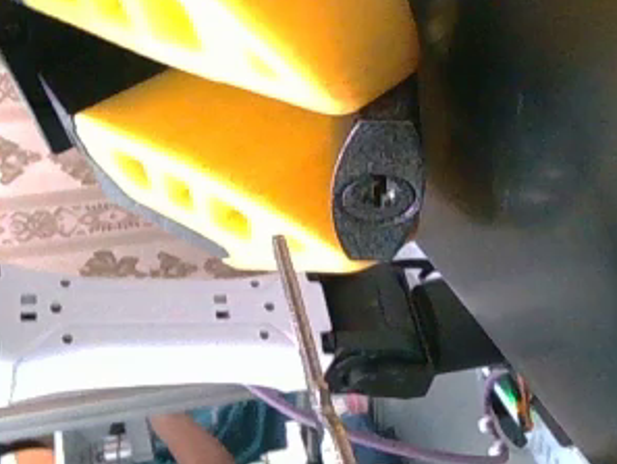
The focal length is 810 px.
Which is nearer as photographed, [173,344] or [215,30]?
[215,30]

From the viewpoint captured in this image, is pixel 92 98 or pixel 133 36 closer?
pixel 133 36

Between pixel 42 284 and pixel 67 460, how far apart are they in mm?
698

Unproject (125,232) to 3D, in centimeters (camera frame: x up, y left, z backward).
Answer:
(0.1, 18.2, -82.0)

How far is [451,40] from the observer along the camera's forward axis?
0.12 meters

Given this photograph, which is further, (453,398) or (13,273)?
(453,398)

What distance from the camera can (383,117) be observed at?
0.341ft

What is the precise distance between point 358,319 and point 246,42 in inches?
16.09

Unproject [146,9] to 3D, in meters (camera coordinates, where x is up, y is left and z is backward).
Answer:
(0.031, 0.022, -0.112)

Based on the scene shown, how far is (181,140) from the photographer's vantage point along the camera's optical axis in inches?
5.61

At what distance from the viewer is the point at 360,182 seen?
11.2cm

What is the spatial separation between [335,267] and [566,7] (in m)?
0.06

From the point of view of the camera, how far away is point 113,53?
16.2cm

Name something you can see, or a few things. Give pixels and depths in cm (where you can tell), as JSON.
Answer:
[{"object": "key", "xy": [304, 325]}, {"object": "padlock", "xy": [383, 198], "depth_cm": 11.5}]

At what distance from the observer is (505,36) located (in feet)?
0.34

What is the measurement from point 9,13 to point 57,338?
30.5 cm

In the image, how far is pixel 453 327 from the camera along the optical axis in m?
0.53

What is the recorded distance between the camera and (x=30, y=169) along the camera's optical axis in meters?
0.78
